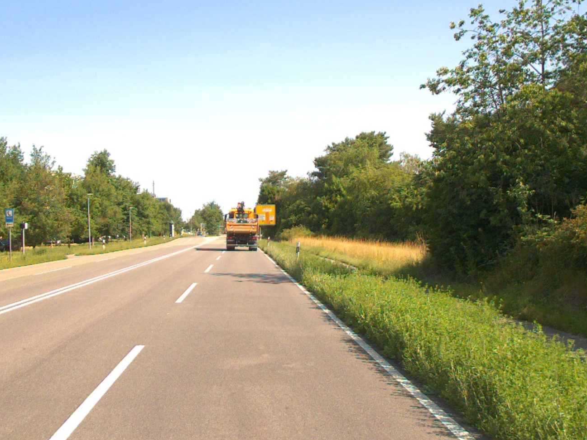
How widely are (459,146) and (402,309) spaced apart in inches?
475

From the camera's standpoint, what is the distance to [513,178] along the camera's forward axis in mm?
19438

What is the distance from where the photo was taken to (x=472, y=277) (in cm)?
2132

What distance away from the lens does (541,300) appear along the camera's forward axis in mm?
14523

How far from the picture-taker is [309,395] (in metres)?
6.94

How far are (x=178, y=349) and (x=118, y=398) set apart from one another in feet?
9.20

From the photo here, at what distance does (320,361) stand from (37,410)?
359cm

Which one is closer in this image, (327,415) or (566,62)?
(327,415)

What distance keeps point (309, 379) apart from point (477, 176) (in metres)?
13.0

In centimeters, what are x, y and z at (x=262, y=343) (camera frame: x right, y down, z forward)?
(-44, 165, 1021)

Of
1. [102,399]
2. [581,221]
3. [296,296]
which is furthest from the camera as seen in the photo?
[296,296]

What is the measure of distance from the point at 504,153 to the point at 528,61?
10.3ft

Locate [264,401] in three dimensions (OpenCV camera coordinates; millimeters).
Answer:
(-269, 1577, 6649)

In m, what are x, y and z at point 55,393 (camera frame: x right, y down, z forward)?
(-2.26, 1.57, 6.82)

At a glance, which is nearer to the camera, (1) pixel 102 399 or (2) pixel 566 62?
(1) pixel 102 399

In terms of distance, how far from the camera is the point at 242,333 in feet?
36.1

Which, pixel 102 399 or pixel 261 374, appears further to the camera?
pixel 261 374

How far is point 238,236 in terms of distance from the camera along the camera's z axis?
5745 centimetres

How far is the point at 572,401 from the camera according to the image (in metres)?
5.14

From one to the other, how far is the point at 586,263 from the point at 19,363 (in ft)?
37.9

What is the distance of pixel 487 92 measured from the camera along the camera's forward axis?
2634 cm

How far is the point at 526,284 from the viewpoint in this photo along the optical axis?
16.8 m

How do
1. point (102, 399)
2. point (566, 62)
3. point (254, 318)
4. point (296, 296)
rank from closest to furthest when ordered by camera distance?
point (102, 399) < point (254, 318) < point (296, 296) < point (566, 62)
